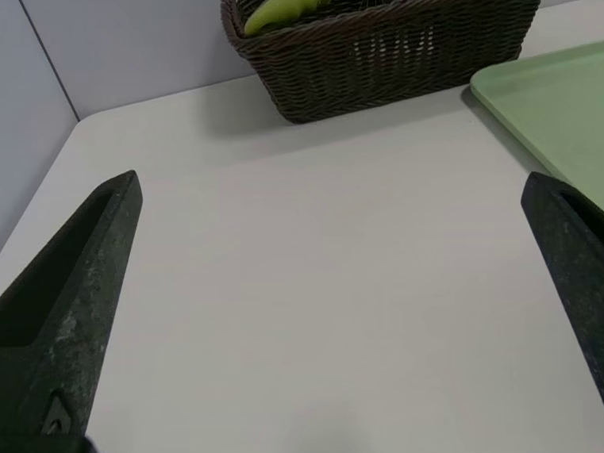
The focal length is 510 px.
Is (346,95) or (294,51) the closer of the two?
(294,51)

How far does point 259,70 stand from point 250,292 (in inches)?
8.30

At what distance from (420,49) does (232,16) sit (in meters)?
0.174

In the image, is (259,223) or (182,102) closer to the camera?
(259,223)

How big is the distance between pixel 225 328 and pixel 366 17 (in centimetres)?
26.2

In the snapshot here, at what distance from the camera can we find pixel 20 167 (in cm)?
49.3

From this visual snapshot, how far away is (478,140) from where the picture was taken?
41.0 centimetres

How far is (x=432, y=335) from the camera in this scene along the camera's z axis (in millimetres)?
275

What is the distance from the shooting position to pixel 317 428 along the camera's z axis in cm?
24.8

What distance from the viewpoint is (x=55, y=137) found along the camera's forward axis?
574 millimetres

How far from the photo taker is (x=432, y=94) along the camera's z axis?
486 mm

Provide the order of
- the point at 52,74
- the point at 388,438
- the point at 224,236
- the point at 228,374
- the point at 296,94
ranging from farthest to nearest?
the point at 52,74, the point at 296,94, the point at 224,236, the point at 228,374, the point at 388,438

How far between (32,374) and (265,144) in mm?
416

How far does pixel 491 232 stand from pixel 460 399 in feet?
0.395

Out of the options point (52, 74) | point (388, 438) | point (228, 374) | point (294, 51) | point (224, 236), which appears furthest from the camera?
point (52, 74)

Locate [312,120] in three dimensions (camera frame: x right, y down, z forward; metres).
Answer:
(0.009, -0.102, 0.487)

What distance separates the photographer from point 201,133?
51.9 centimetres

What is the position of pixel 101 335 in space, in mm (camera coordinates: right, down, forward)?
(-37, 20, 93)

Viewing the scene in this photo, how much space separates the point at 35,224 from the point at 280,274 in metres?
0.253

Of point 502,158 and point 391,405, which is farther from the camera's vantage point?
point 502,158

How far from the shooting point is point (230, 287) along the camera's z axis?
13.18 inches

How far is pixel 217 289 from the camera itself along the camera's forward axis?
0.336 m

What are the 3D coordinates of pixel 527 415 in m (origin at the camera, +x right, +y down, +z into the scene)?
(0.100, 0.083, 0.233)
